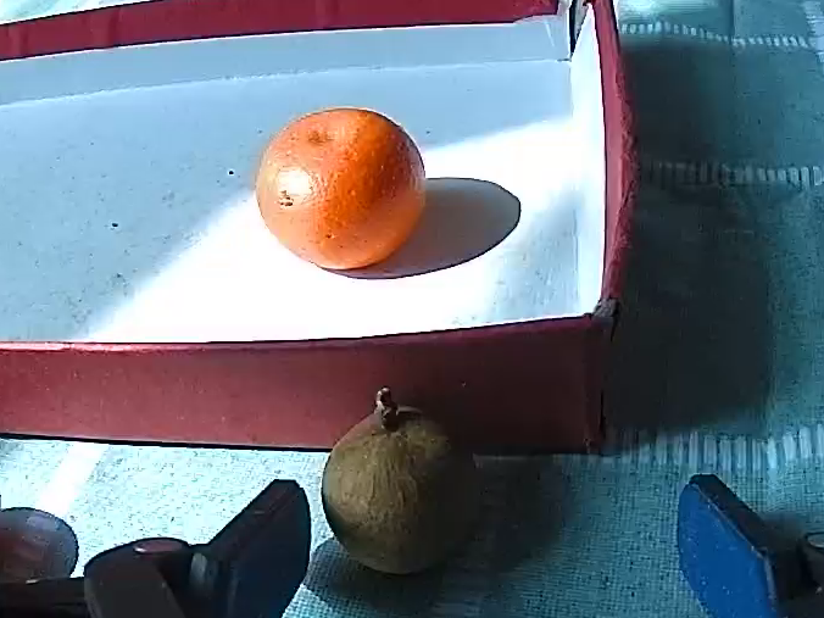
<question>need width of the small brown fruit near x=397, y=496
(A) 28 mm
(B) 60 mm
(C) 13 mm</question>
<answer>A</answer>
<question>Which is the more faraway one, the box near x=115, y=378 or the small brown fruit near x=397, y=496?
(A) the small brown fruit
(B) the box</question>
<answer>B</answer>
